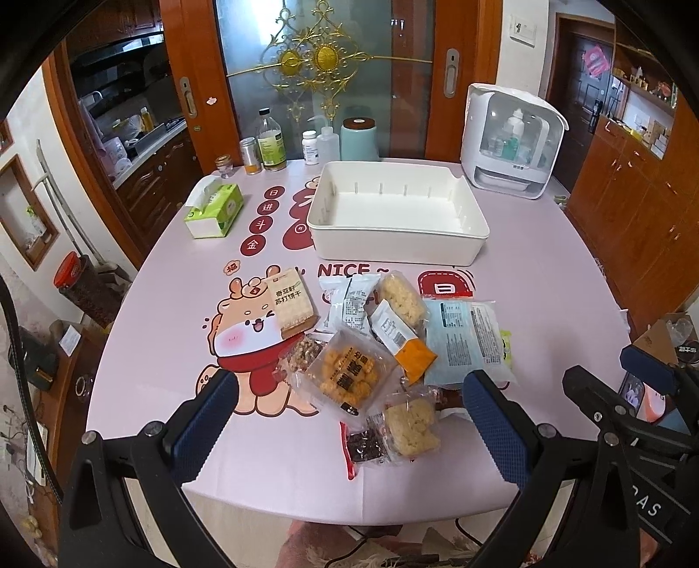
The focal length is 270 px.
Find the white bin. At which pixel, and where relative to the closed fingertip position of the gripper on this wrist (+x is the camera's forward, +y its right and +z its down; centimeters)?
[395, 218], offset (43.5, 10.5, -20.4)

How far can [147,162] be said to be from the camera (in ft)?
3.697

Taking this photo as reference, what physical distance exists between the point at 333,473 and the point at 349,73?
2.938ft

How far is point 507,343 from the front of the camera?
368 millimetres

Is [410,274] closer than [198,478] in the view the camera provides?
No

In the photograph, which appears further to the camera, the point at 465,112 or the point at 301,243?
the point at 465,112

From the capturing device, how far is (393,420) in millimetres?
300

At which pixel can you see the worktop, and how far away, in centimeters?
[545, 306], 41.5 centimeters

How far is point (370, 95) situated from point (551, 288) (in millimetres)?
703

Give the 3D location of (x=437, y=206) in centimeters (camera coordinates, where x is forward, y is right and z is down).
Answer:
(58.9, 21.3, -21.3)

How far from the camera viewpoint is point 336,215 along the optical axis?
57.6 cm

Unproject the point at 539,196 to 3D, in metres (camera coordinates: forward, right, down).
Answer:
(0.611, 0.571, -0.297)

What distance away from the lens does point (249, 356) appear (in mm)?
386

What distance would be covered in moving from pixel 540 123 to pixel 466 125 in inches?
8.54

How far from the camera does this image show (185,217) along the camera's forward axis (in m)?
0.517

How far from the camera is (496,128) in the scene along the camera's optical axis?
0.503m

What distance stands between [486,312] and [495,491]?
0.873ft

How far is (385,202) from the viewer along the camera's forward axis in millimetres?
599

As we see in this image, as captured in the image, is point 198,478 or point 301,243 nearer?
point 198,478
